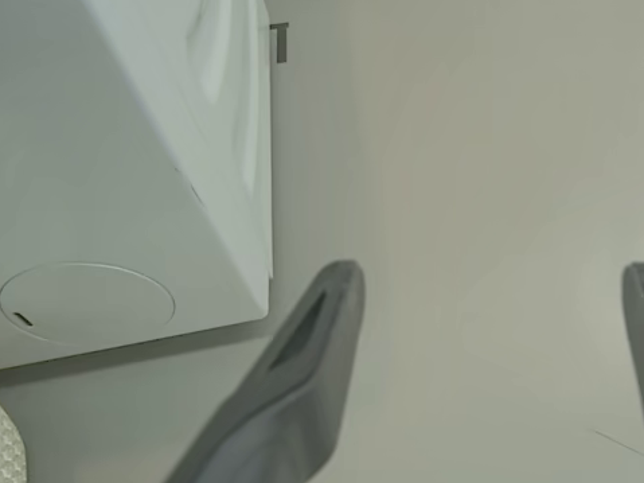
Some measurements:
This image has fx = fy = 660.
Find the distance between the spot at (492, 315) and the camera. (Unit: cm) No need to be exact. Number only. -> 51
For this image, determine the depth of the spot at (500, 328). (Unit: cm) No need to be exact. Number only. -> 50
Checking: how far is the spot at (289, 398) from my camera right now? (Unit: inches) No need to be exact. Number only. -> 3
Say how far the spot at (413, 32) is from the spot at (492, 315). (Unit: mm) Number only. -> 399
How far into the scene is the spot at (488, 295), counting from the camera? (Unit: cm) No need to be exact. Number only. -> 53
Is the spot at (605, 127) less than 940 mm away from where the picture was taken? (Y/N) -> Y.
